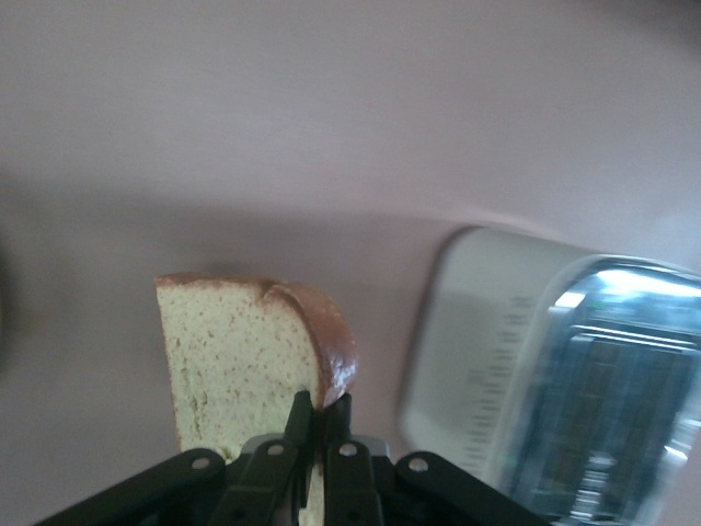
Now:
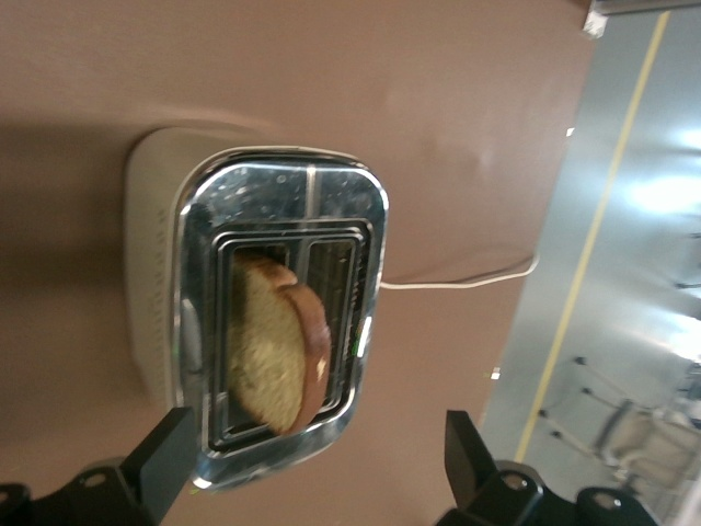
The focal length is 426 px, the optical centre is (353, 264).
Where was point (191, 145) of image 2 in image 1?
[534, 245]
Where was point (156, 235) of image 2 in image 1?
[505, 316]
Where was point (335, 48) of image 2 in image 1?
[625, 171]
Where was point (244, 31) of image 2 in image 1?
[552, 153]
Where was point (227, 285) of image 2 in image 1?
[573, 374]
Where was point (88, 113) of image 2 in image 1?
[424, 208]
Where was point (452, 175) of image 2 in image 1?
out of view
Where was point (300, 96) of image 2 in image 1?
[586, 210]
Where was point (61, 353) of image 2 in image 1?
hidden
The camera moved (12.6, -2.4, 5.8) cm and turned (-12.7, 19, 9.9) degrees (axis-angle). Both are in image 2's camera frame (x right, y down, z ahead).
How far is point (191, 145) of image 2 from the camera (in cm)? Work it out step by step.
Same point in image 1: (534, 245)
Lens distortion: small
With the camera's turn undone = (534, 245) rotated by (12.7, -19, -9.9) degrees = (373, 135)
Disparity in x = 373 - 191 = 182 px
Pixels from centre = 373 - 353 = 20 px
Depth = (focal length * move right - pixels from centre * move ahead) / disparity = (426 * 12.6 - 20 * 5.8) / 182 = (5367.6 - 116) / 182 = 5251.6 / 182 = 28.9 cm
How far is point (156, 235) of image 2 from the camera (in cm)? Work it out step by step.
Same point in image 1: (505, 316)
Lens distortion: small
With the camera's turn undone = (505, 316) rotated by (12.7, -19, -9.9) degrees = (356, 207)
Disparity in x = 356 - 156 = 200 px
Pixels from centre = 356 - 353 = 3 px
Depth = (focal length * move right - pixels from centre * move ahead) / disparity = (426 * 12.6 - 3 * 5.8) / 200 = (5367.6 - 17.4) / 200 = 5350.2 / 200 = 26.8 cm
